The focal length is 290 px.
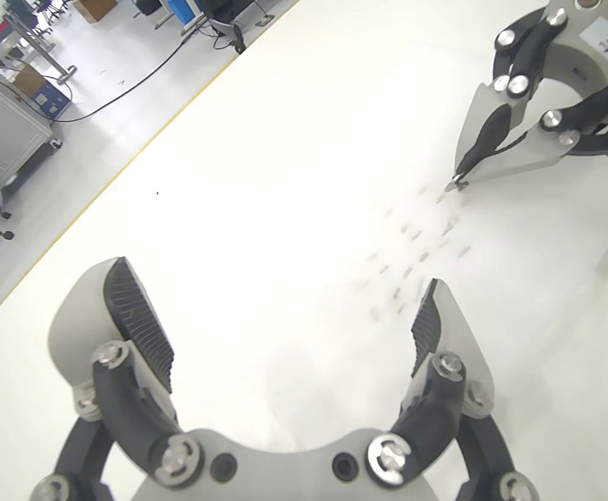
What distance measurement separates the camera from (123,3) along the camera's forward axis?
4.329 meters

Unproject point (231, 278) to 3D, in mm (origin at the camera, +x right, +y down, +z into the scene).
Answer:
(-65, 25, 253)

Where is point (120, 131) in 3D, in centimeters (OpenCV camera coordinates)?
(-143.1, -93.4, 219.4)

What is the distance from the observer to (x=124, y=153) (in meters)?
2.002

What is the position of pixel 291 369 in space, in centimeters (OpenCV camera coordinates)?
(-0.9, 8.6, 20.2)

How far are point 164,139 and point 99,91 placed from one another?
335.5 centimetres

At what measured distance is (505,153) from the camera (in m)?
0.153

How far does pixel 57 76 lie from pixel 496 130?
5.521 meters

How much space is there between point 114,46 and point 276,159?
449.2 centimetres

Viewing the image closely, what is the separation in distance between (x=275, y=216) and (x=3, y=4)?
25.810 ft

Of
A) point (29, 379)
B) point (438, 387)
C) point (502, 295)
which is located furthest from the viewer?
point (29, 379)

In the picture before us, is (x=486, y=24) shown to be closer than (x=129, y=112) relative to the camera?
Yes

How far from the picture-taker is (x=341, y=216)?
246mm

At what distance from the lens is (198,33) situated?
250.5 cm

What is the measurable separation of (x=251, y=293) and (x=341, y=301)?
0.252ft

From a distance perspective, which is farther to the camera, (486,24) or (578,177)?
(486,24)

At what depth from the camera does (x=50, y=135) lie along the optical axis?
2.447 metres

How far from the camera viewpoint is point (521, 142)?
148 millimetres

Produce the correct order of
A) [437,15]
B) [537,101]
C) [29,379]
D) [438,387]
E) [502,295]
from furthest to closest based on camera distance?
1. [437,15]
2. [29,379]
3. [537,101]
4. [502,295]
5. [438,387]

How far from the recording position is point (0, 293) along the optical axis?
1770 mm

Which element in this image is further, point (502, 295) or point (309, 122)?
point (309, 122)

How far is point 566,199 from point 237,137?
0.311 m

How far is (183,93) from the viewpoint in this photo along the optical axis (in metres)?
2.100
